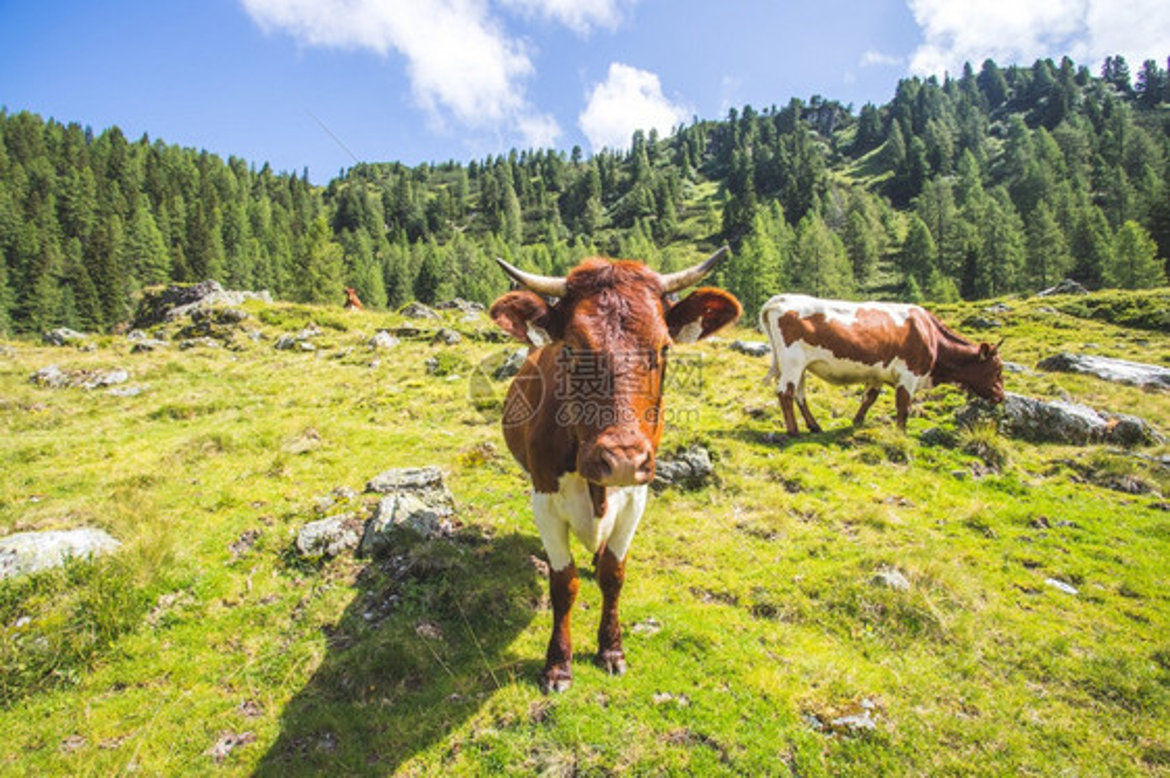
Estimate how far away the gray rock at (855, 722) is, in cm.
407.8
